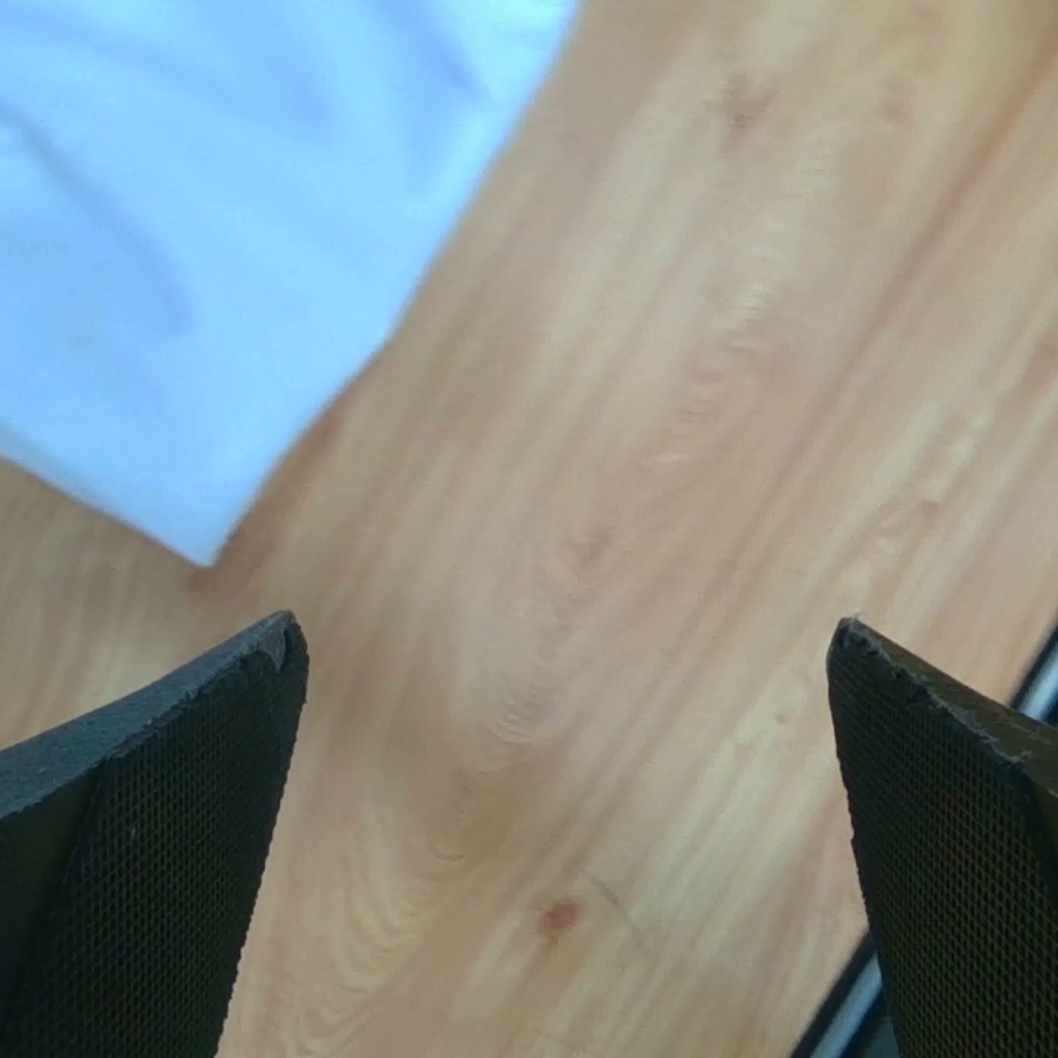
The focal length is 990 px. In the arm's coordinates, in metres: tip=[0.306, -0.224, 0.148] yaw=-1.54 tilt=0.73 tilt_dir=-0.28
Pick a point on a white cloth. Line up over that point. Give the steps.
White cloth: pixel (63, 192)
Spot straight below the gripper: (435, 492)
Gap right in the image ≈ -0.090 m
Gap up in the image ≈ 0.079 m
Image right, in the arm's axes = (cos(yaw), sin(yaw)) = (cos(-1.54), sin(-1.54)) = (0.031, -1.000)
Image up, in the arm's axes = (-sin(yaw), cos(yaw)) = (1.000, 0.031)
Move = gap right · image right + gap up · image up = -0.090 · (0.031, -1.000) + 0.079 · (1.000, 0.031) = (0.076, 0.092) m
New position = tip + move = (0.306, -0.224) + (0.076, 0.092) = (0.382, -0.132) m
Length of the move = √(0.076² + 0.092²) = 0.119 m
Lined up before moving (within 0.02 m)? 0.119 ≥ 0.02, so no
